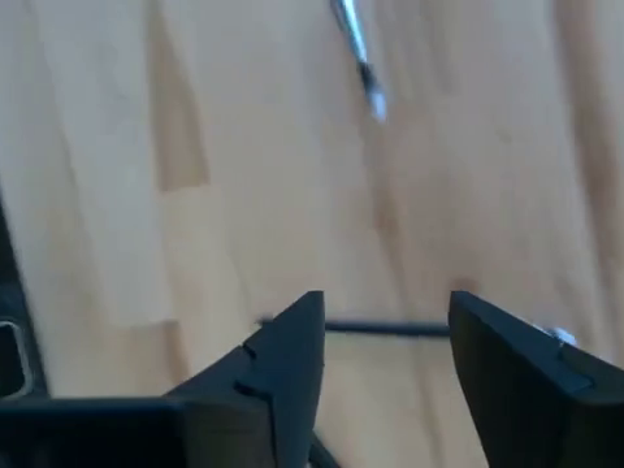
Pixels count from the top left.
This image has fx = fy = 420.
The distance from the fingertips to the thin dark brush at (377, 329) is 11.2 centimetres.
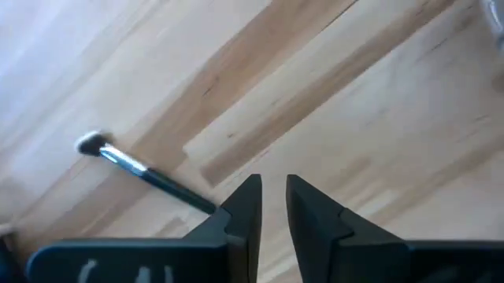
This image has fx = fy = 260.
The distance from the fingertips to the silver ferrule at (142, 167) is 15.5 centimetres.
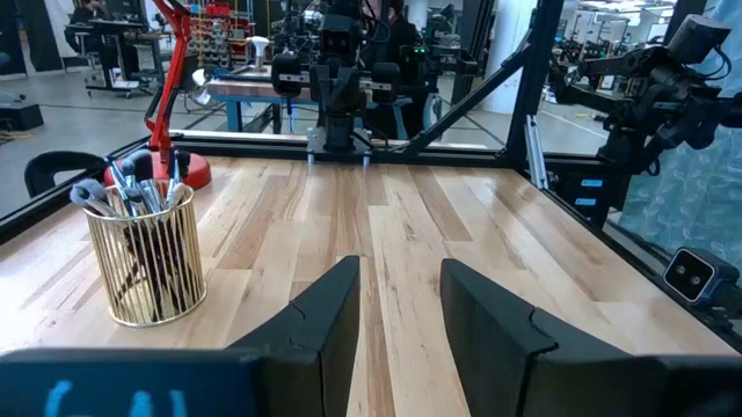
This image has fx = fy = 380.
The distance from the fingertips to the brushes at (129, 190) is 27.0 centimetres.
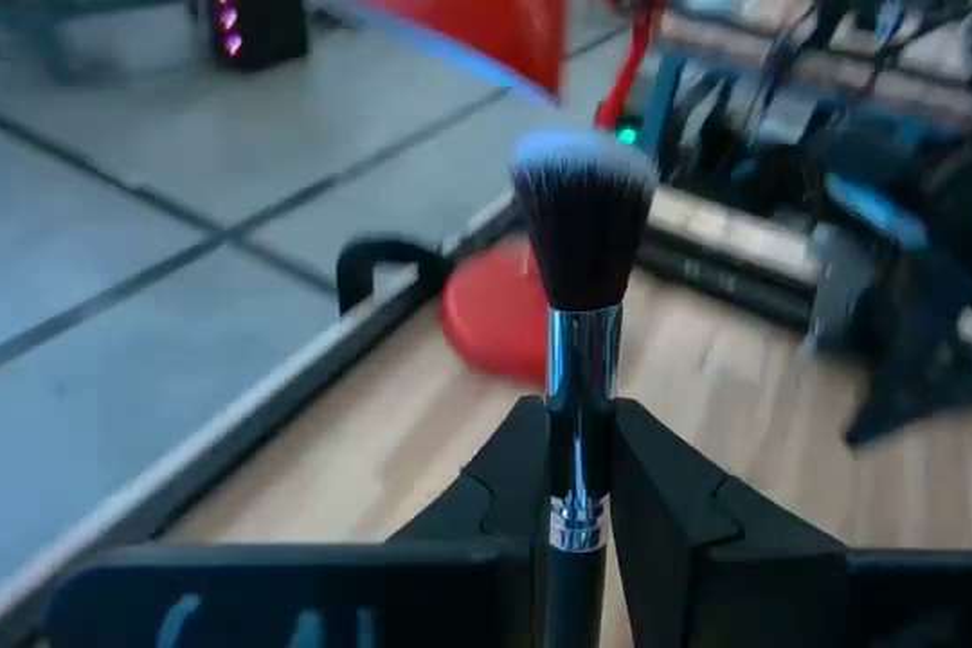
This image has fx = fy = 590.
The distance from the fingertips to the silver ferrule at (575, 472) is 1.0 centimetres.
